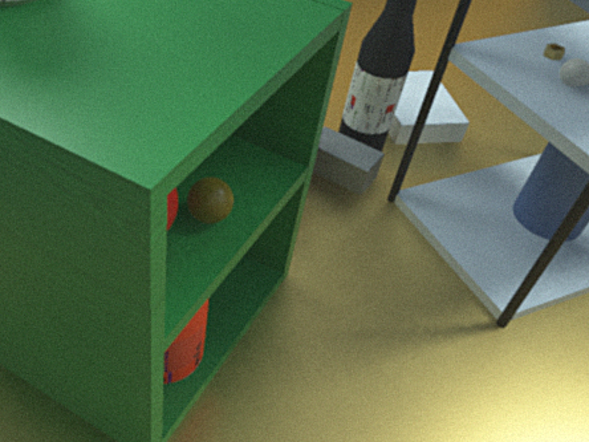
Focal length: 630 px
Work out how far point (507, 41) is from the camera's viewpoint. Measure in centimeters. ~64.2 cm.
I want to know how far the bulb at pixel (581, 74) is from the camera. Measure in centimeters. ~57.8 cm.
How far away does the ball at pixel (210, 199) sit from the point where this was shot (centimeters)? ~44.2 cm.
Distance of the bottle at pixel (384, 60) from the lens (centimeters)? ~70.9 cm.
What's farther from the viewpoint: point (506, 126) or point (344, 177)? Point (506, 126).
